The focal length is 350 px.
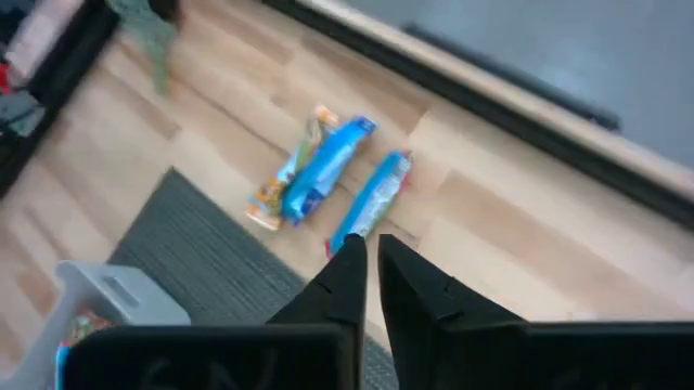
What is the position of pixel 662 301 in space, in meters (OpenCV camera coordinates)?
(0.246, 0.084, 0.272)

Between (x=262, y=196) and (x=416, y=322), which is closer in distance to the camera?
(x=416, y=322)

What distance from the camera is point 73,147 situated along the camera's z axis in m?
0.492

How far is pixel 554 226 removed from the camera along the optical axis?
0.993 feet

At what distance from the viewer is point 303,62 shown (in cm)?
40.6

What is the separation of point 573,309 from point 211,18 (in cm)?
51.3

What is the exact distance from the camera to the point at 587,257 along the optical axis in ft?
0.957

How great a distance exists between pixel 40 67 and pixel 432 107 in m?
0.561

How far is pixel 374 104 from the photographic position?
37.1cm

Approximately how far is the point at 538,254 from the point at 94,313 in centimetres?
45.7

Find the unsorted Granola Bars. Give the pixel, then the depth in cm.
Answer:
(331, 176), 35.4 cm

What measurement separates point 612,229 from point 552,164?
0.070 meters

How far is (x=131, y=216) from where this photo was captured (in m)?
0.439

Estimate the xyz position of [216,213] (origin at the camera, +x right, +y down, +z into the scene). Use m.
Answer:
(-0.147, 0.024, 0.404)

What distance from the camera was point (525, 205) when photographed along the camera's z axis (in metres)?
0.312

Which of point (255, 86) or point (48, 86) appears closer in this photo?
point (255, 86)

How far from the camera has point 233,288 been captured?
38.1 cm

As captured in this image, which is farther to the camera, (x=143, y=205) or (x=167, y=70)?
(x=167, y=70)
